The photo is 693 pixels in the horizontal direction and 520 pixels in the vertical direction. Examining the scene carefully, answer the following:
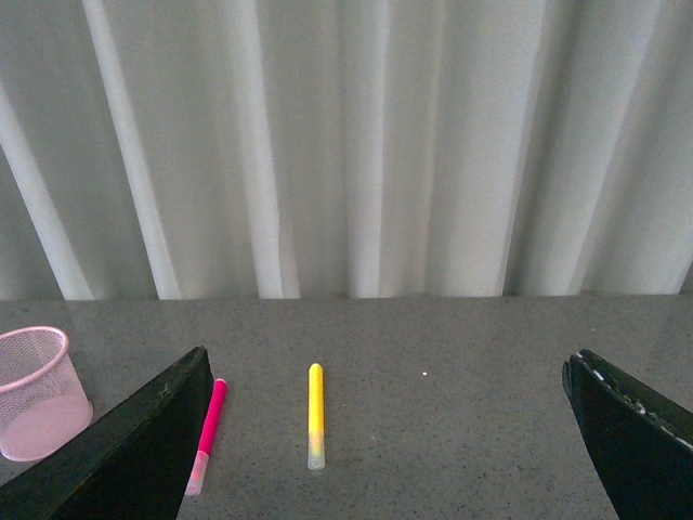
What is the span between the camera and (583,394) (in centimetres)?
9.3

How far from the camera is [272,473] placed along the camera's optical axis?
1.289 ft

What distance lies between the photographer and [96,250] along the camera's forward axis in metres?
0.64

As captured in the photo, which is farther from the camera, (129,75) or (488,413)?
(129,75)

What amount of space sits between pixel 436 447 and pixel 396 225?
30.3 centimetres

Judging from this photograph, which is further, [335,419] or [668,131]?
[668,131]

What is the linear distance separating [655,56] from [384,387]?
18.98 inches

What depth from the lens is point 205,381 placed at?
0.319 feet

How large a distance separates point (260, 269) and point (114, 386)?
0.25 m

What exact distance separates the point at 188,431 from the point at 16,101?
1.947 feet

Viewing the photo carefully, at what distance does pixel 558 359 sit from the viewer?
52.5cm

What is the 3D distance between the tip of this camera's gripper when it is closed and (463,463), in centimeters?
35.5

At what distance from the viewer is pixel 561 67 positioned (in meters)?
0.53

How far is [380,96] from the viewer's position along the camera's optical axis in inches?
19.64

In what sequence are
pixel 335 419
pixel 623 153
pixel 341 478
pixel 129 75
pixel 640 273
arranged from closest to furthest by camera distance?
pixel 341 478
pixel 335 419
pixel 129 75
pixel 623 153
pixel 640 273

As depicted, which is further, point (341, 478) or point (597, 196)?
point (597, 196)

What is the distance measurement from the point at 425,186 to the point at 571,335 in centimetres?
28.1

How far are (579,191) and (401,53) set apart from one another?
296 millimetres

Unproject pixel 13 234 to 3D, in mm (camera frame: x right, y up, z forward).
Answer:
(-503, 46, 644)

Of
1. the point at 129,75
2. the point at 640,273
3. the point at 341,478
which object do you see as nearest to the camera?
the point at 341,478

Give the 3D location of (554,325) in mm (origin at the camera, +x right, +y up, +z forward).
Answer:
(284, -82, 585)

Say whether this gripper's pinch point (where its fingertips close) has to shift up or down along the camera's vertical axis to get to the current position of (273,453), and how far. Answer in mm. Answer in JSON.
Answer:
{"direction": "down", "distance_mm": 158}

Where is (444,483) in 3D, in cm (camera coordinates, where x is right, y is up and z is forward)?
(8.7, -19.5, 38.2)

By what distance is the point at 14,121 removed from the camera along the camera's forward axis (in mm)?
508

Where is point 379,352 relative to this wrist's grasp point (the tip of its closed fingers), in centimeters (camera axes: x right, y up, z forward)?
(3.3, -8.7, 43.9)

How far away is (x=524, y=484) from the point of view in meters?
0.38

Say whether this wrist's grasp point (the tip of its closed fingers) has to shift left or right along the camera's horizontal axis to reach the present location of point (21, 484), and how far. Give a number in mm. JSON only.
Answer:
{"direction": "left", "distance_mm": 53}
